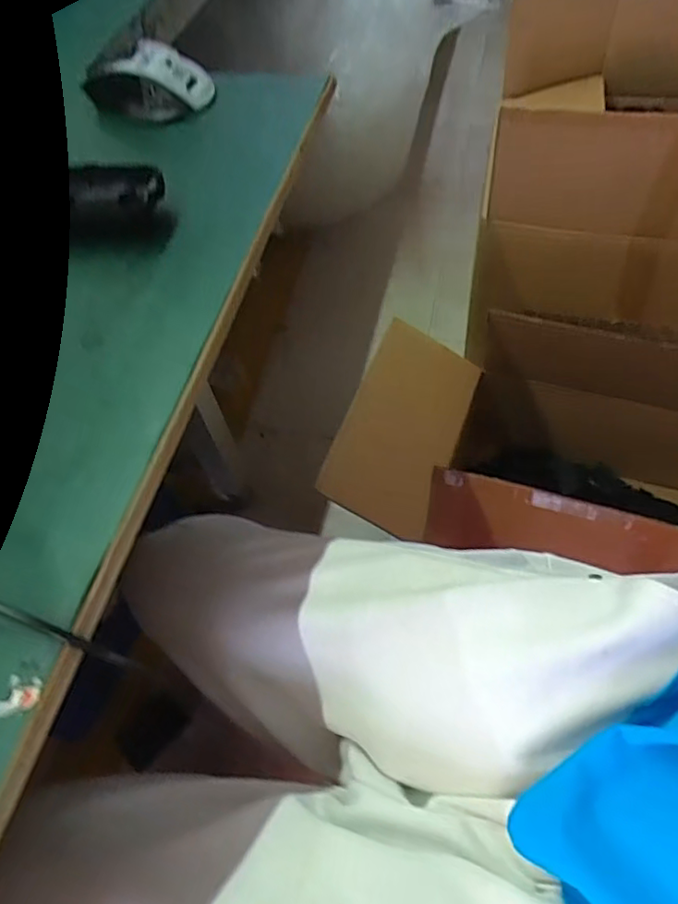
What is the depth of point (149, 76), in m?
0.473
